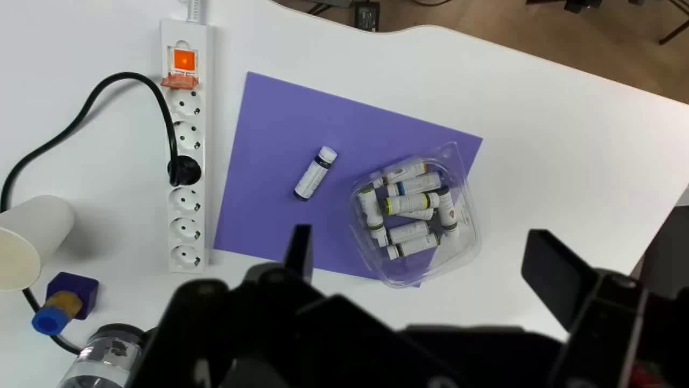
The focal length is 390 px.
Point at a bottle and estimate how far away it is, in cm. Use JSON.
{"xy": [422, 184], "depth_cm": 54.4}
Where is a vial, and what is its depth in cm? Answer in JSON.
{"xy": [324, 159], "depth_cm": 51.7}
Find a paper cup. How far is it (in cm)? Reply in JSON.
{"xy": [36, 224], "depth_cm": 45.6}
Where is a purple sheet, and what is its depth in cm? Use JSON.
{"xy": [297, 119], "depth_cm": 51.4}
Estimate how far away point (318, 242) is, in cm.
59.5
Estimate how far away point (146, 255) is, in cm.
57.2
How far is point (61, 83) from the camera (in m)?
0.47
